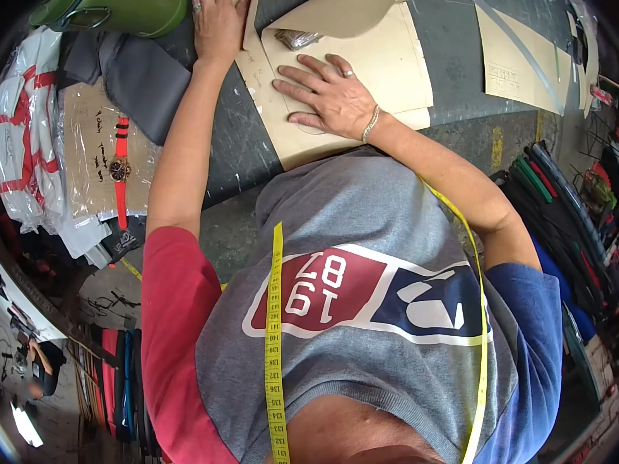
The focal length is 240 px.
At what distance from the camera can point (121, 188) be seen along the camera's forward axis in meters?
0.37

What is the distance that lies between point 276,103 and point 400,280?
1.044ft

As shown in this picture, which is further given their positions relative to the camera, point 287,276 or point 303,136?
point 303,136

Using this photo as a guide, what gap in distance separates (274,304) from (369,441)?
132 millimetres

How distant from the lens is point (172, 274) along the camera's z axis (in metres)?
0.21

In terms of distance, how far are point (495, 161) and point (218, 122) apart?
2.14 meters

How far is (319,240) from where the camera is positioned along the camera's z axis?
26.2cm

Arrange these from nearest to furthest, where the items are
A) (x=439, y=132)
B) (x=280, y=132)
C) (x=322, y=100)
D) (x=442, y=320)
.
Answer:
(x=442, y=320)
(x=322, y=100)
(x=280, y=132)
(x=439, y=132)

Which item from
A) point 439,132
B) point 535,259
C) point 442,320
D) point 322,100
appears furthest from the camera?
point 439,132

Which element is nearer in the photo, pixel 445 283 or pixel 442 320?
pixel 442 320

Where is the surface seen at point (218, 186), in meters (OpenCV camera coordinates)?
(-0.170, -0.086, 0.416)

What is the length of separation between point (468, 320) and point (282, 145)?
36.8 cm

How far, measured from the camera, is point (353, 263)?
0.23 meters

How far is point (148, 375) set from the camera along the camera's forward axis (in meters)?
0.15

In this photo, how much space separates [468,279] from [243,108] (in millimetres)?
396

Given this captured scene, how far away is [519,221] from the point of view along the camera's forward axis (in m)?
0.22

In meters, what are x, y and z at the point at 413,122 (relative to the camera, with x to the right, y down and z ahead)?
(0.193, -0.209, 0.383)

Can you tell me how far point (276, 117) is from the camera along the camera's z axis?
1.171 ft

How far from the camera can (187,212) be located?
0.909ft

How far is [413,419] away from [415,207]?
0.23 meters

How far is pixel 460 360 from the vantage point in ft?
0.46

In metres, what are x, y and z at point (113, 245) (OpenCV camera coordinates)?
(-0.517, 0.027, 0.467)
